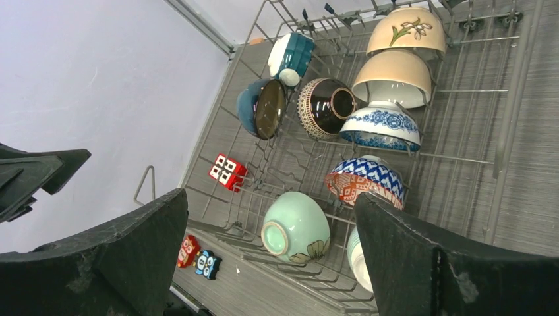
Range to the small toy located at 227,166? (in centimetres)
68.6cm
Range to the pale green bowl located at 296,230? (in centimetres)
41.7cm
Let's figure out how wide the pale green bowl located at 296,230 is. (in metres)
0.098m
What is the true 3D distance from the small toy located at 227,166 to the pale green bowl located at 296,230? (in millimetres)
319mm
